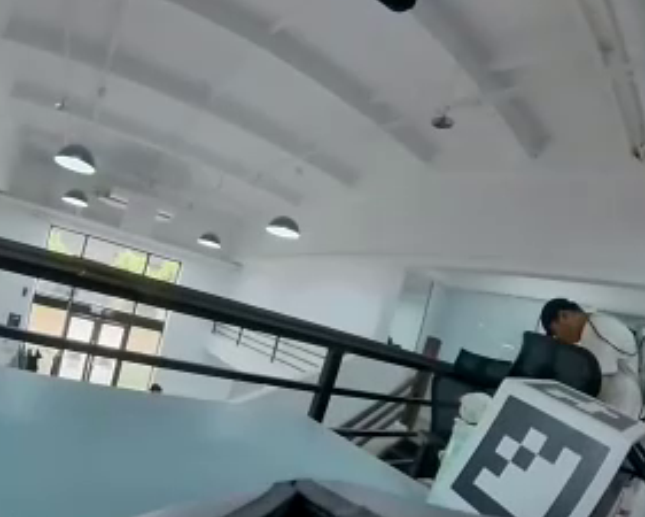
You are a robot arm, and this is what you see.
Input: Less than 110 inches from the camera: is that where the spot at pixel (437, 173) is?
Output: No.
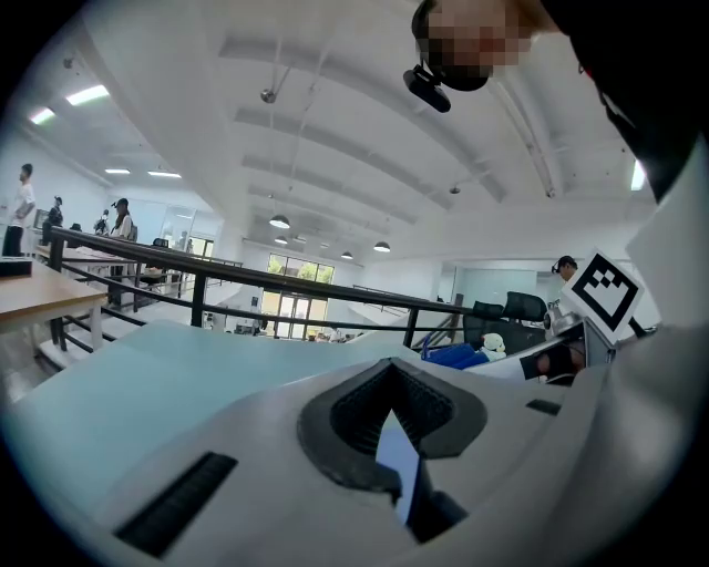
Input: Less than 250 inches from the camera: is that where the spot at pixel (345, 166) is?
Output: Yes.
